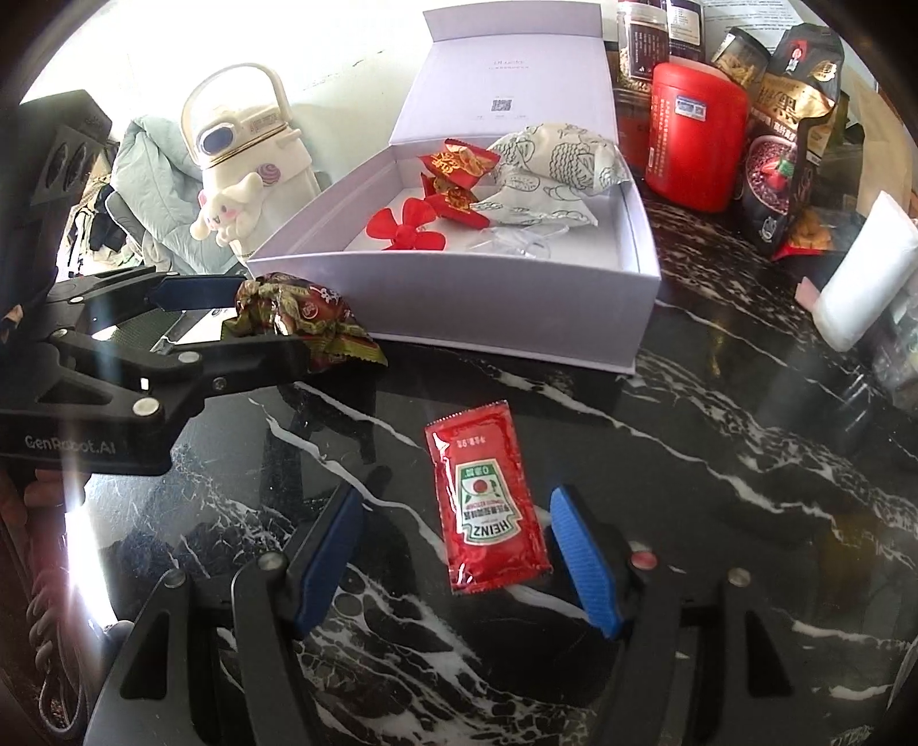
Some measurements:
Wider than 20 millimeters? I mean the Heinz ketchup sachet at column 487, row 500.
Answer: Yes
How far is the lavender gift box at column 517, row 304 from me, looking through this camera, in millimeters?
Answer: 152 millimeters or so.
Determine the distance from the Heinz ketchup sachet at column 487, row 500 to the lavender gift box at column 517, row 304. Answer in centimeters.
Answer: Straight line: 8.5 centimeters.
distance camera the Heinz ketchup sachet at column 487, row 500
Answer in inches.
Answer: The camera is 5.2 inches from the Heinz ketchup sachet at column 487, row 500.
